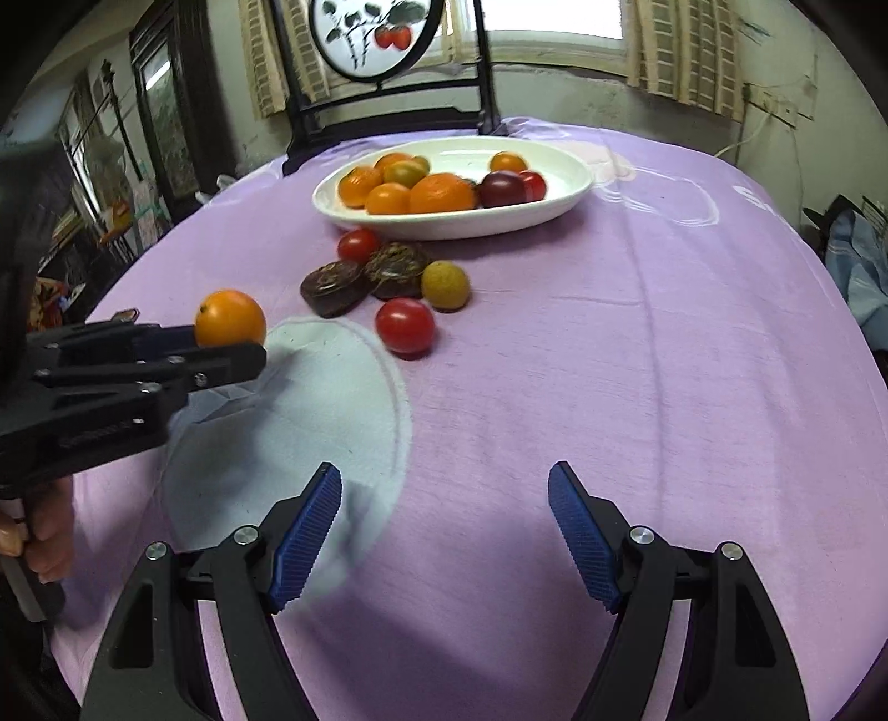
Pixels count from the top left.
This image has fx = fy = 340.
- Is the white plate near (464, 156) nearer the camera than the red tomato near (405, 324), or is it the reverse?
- The red tomato.
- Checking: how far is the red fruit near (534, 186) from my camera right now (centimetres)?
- 23.1cm.
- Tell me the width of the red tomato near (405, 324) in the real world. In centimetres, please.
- 2.8cm.
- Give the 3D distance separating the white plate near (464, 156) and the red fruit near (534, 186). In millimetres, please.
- 164mm.
